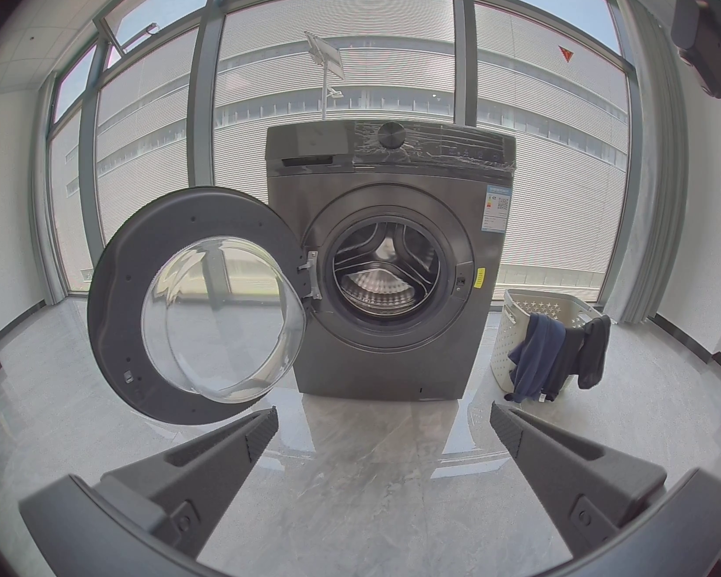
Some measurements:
Which of these is closer to the viewer: the machine at [389, 258] or the spot at [289, 108]? Tell me briefly. The machine at [389, 258].
How much extra depth does the spot at [416, 327] have over the spot at [196, 208]? Tell me briefly. Roughly 31.6cm farther from the camera.
Is the spot at [450, 158] farther from the camera than the spot at [338, 287]? Return a boolean. false
How far does the camera sit from the spot at [377, 193]? Tell me briefly. 49.9cm, roughly.
how far away is the spot at [277, 311] from the camera in this shot
Tell me briefly. Roughly 45.0cm.
Straight-line distance, the spot at [196, 208] to the machine at [389, 258]? Tell me briefly. Somewhere around 64.8cm.
